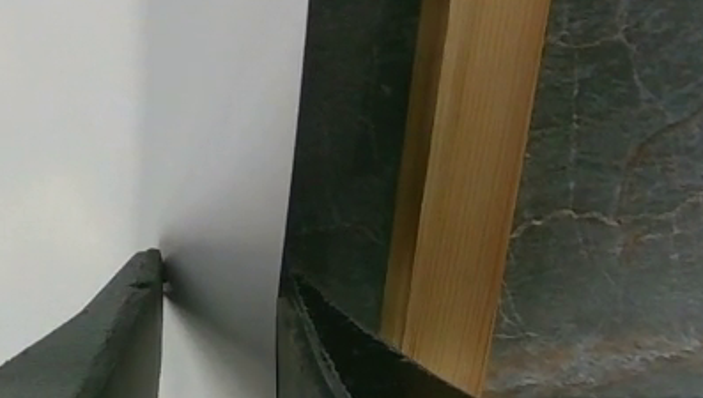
Query: Estimate the camera's range to pixel [470, 202]. Use a full sentence.
Result: The camera sees pixel [470, 202] at a depth of 5.3 inches.
Query: Measure how far pixel [149, 101] and pixel [666, 370] are from each other. Use a full sentence.
Result: Pixel [666, 370] lies at a distance from pixel [149, 101] of about 4.5 inches.
Query: Estimate the true distance between pixel [98, 340] and pixel [137, 266]. Use a full sentence.
Result: Between pixel [98, 340] and pixel [137, 266], the distance is 1.4 inches.
Query: Pixel [303, 154] and pixel [470, 202]: distance? Use a full sentence.
Result: The distance of pixel [303, 154] from pixel [470, 202] is about 1.5 inches.
